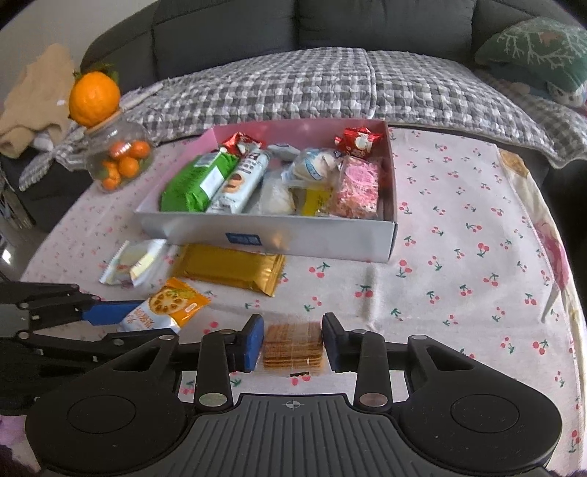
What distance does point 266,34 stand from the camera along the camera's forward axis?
68.2 centimetres

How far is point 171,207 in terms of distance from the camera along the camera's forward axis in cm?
26.4

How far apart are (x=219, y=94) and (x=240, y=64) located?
37.8 cm

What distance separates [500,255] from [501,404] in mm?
215

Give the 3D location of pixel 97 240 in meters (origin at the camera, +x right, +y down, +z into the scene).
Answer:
(-0.282, -0.018, 0.319)

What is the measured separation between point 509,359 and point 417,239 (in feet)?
0.440

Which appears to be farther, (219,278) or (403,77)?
(403,77)

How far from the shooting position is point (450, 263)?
20.8 centimetres

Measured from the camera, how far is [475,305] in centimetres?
17.8

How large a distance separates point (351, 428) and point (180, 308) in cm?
16.4

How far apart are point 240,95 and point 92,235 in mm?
332

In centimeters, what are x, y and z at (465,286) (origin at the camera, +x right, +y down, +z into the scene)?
(13.9, 2.7, 19.1)

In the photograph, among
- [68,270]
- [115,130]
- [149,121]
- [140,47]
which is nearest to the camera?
[68,270]

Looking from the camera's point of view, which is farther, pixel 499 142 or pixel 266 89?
pixel 266 89

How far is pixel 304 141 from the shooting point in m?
0.352

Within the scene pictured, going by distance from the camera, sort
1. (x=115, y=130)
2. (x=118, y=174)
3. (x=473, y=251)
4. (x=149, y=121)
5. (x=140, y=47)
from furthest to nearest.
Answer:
(x=140, y=47) → (x=149, y=121) → (x=118, y=174) → (x=115, y=130) → (x=473, y=251)

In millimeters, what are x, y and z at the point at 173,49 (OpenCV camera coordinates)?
(-456, -771, 747)

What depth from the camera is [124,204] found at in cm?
36.6

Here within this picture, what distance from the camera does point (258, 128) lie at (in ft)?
1.160

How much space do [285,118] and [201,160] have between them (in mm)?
162

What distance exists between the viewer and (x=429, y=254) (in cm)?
21.7

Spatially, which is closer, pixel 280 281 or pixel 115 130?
pixel 280 281

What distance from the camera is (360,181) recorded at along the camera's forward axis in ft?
0.730
